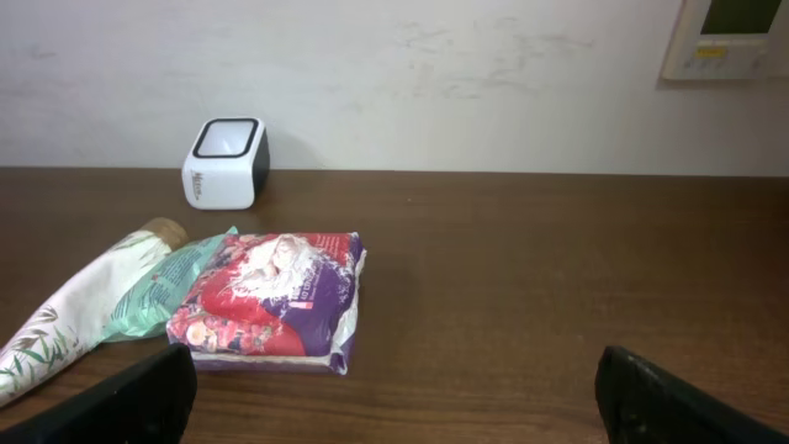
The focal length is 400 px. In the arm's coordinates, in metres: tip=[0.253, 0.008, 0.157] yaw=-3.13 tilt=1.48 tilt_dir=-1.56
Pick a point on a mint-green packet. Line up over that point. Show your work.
Mint-green packet: at (152, 300)
Going straight down, the gripper lands: below the image
Gap right in the image ≈ -0.183 m
Gap up in the image ≈ 0.166 m
Image right, in the arm's axes = (cos(yaw), sin(yaw)) = (cos(-3.13), sin(-3.13)) = (-1.000, -0.012)
Image up, in the arm's axes = (-sin(yaw), cos(yaw)) = (0.012, -1.000)
Move = gap right × image right + gap up × image up = -0.183 × (-1.000, -0.012) + 0.166 × (0.012, -1.000) = (0.185, -0.164) m
New position = tip + move = (0.253, 0.008) + (0.185, -0.164) = (0.438, -0.156) m
Length of the move = √(0.185² + (-0.164)²) = 0.247 m
Lined up already (within 0.02 m)? 0.247 ≥ 0.02, so no
